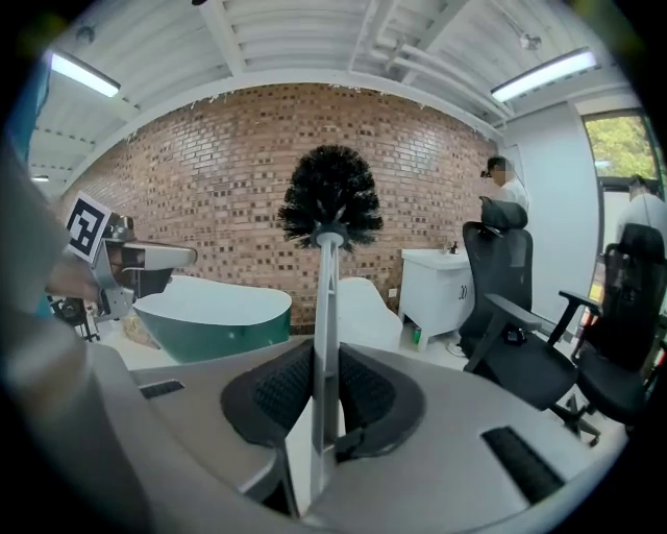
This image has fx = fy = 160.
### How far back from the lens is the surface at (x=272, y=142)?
1.140 m.

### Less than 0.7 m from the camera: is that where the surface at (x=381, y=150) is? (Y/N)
N.

